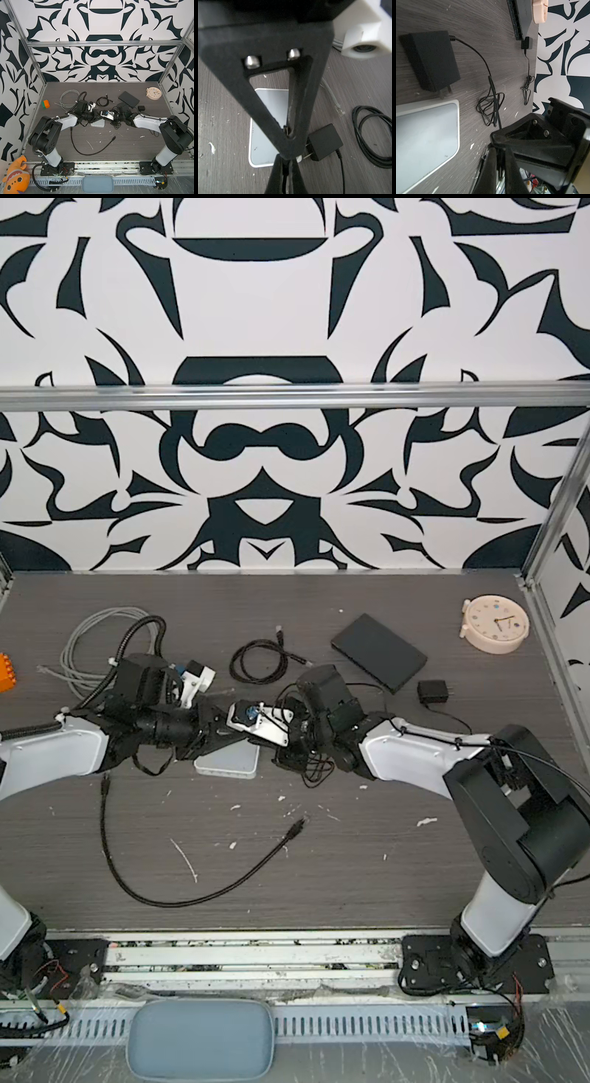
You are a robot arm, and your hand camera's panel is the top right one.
- I want to know the distance between the gripper fingertips and the black adapter at <431, 58>. (in cm) Roughly is fine. Number only.
= 10
- Which horizontal and vertical shift centers the end effector on the white switch at <399, 142>, in cm? Roughly is fine. Number only. Use signs: + is right and down.
= -8, -2
